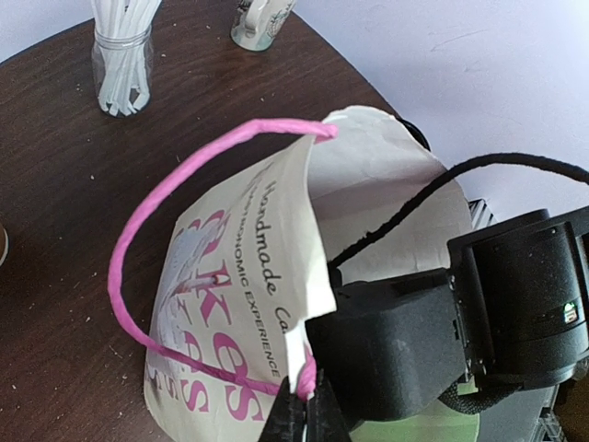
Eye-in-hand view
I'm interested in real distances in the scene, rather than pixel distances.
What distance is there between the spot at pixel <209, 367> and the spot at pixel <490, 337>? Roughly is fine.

It's about 13 centimetres.

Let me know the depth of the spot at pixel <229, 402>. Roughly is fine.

Close to 12 centimetres.

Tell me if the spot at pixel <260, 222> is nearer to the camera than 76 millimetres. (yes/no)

No

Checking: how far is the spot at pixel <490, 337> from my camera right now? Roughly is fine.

About 12 centimetres.

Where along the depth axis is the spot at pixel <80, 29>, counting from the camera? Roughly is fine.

34 centimetres or so.

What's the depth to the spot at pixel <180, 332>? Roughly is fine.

Roughly 16 centimetres from the viewpoint.

